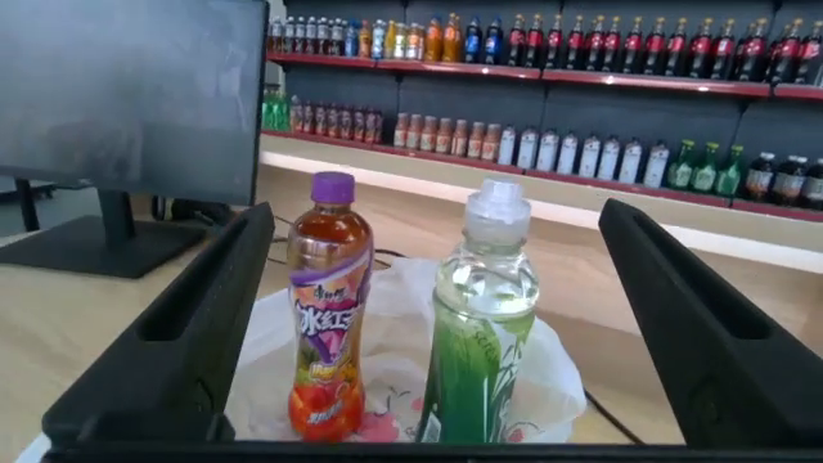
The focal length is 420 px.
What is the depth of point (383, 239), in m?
0.674
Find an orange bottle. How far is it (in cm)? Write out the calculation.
Location: (329, 236)
Edges: (292, 307), (364, 307)
Size in pixels = 364 − 292 = 72 px
True size ≈ 5.1 cm
Distance = focal length × true size ÷ size in pixels = 420 × 5.1 ÷ 72 = 29.8 cm
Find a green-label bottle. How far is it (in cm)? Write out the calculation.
Location: (729, 174)
Edges: (725, 196), (736, 146)
Size in pixels = √((736 − 725)² + (196 − 146)²) = 51 px
True size ≈ 18.7 cm
Distance = focal length × true size ÷ size in pixels = 420 × 18.7 ÷ 51 = 154.0 cm
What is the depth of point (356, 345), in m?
0.330
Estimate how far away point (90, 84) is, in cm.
59.4
